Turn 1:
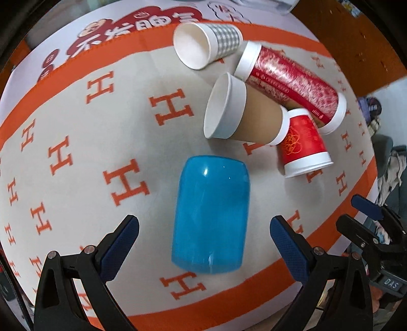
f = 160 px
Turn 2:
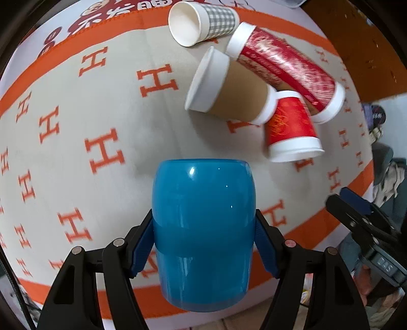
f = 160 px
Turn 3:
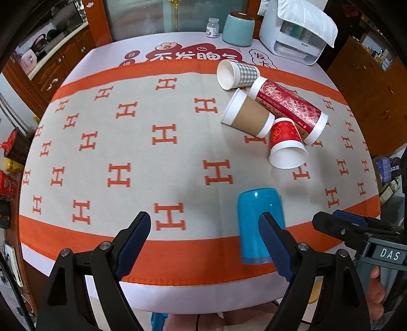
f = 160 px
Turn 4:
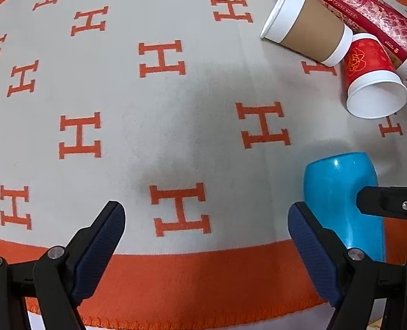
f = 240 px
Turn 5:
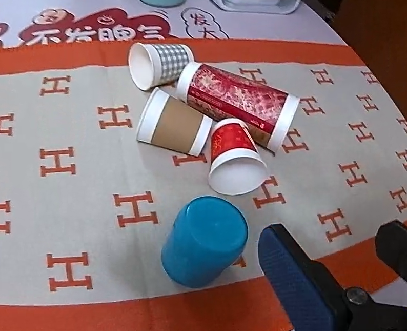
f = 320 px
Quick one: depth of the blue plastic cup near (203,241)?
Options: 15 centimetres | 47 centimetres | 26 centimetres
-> 26 centimetres
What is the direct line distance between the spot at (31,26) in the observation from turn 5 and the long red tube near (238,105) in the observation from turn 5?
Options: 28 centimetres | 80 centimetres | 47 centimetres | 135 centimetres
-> 47 centimetres
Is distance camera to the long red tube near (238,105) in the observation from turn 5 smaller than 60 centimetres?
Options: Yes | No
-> Yes
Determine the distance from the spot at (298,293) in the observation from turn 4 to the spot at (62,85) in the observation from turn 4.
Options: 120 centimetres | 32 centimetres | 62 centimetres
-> 32 centimetres
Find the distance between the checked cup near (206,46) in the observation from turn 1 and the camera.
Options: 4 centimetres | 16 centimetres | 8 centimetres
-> 16 centimetres
